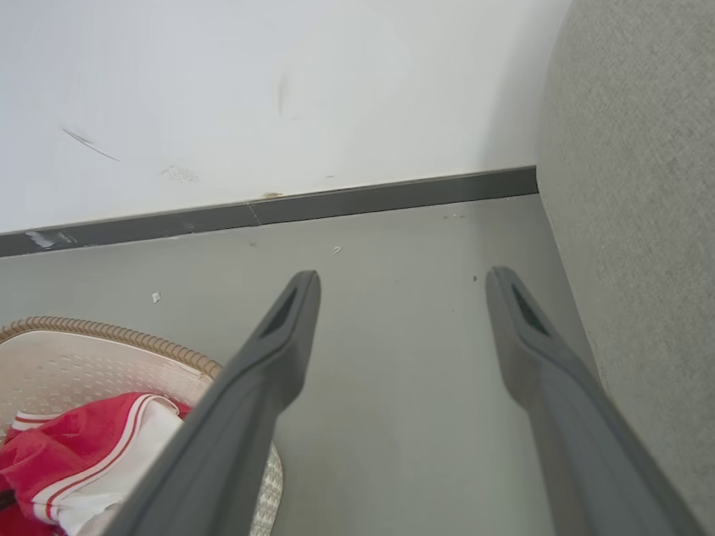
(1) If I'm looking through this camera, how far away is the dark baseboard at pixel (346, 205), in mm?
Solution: 570 mm
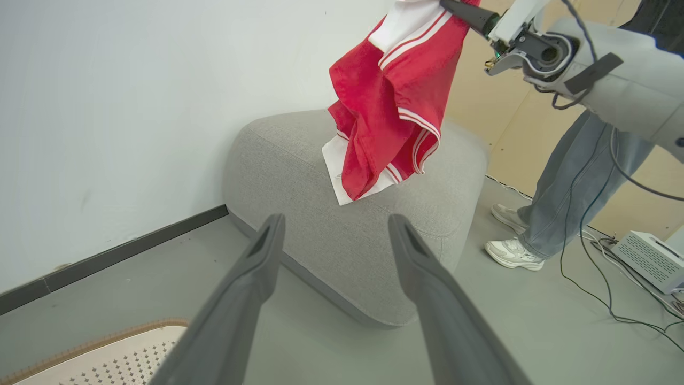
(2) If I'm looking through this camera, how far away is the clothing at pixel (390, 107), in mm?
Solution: 361 mm
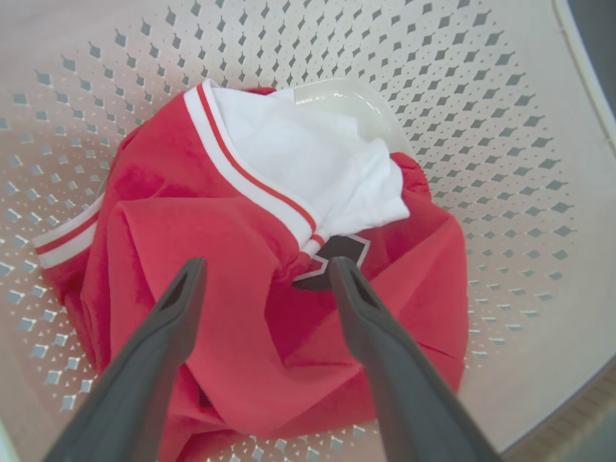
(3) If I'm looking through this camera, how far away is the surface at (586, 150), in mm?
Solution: 152 mm
